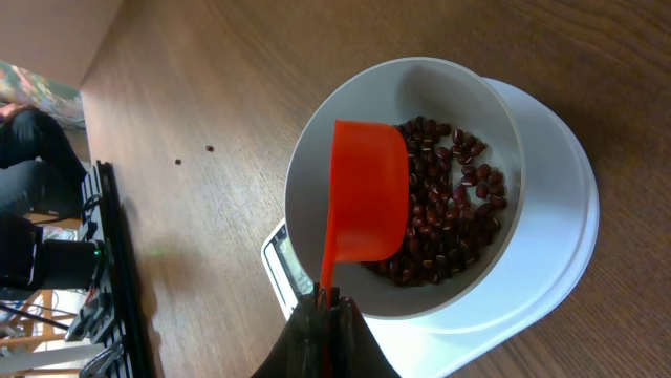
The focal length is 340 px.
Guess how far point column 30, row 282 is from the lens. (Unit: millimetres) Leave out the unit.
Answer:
380
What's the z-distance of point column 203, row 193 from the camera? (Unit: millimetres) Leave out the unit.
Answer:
394
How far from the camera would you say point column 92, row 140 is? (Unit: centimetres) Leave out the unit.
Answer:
66.8
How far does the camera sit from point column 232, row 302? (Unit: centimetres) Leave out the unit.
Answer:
32.7
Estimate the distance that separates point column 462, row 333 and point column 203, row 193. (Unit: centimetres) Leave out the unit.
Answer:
31.7
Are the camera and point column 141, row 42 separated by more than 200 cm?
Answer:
no
